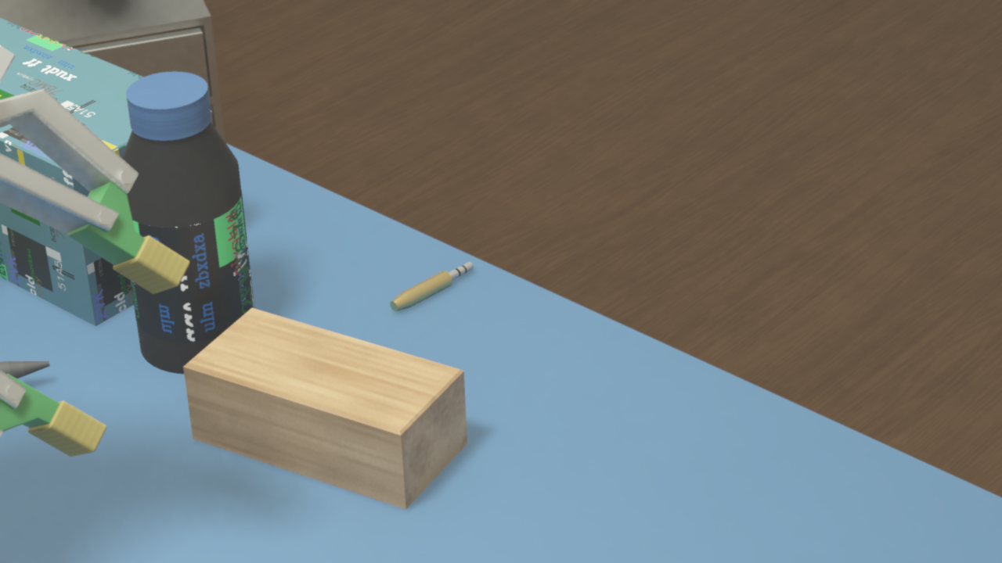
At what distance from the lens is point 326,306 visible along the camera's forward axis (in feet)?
2.906

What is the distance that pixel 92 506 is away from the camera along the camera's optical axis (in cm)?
78.0

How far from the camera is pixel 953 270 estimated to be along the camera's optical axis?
2630 millimetres

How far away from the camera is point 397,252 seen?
0.919 meters

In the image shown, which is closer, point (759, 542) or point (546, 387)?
point (759, 542)

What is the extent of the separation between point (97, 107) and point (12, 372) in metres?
0.118

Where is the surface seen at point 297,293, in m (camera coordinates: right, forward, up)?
(-0.083, 0.894, -0.005)

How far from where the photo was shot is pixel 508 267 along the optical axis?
8.750 feet

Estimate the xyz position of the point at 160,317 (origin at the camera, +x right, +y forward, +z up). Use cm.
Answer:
(-13.0, 83.5, -1.4)

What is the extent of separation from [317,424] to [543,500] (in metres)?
0.084

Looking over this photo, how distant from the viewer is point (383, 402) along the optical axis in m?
0.769

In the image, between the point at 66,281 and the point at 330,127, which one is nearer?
the point at 66,281

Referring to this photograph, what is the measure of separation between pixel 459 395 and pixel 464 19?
2.508m

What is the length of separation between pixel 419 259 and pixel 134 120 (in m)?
0.157

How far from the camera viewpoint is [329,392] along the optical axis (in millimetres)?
775

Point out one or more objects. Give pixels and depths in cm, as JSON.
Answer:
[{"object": "bottle", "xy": [185, 217], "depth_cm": 81.0}, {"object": "block", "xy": [327, 407], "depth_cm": 76.7}]

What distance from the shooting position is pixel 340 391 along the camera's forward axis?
77.5 centimetres

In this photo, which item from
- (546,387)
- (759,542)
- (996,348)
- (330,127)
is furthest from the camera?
(330,127)
